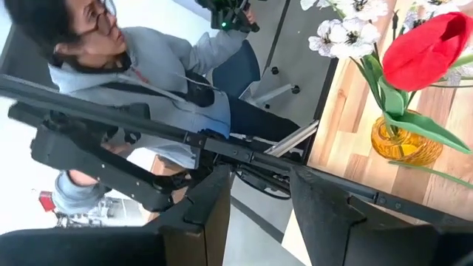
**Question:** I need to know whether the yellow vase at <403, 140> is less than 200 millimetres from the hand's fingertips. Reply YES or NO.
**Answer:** NO

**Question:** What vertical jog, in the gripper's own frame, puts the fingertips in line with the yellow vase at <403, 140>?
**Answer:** 62 millimetres down

